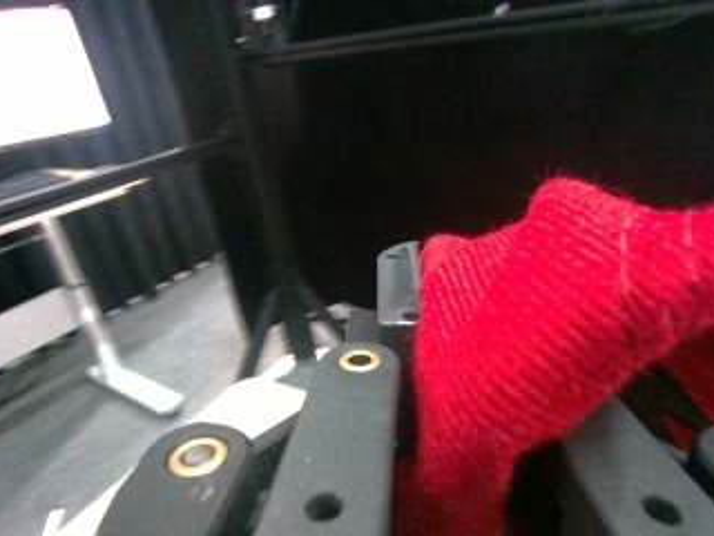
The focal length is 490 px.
1. For the spot at pixel (273,438) and the spot at pixel (222,324), which is farther from the camera?
That would be the spot at pixel (222,324).
2. At what distance from the camera does the spot at pixel (43,320) appear? Report lengths in m.
It's roughly 1.58 metres from the lens.
3. need distance the spot at pixel (407,204) to the spot at pixel (90,467)
Report lengths in m.
Around 1.18 metres, point to point.
4. the camera and the spot at pixel (90,467) less than 0.57 metres apart? Write 1 for yes and 0 for no.
0
5. which one is more distant the spot at pixel (407,204) or the spot at pixel (213,353)
The spot at pixel (213,353) is farther.
6. Compute the norm of the vector from the spot at pixel (43,320) to the spot at pixel (213,353). Report lengths in m.
My estimate is 0.55 metres.
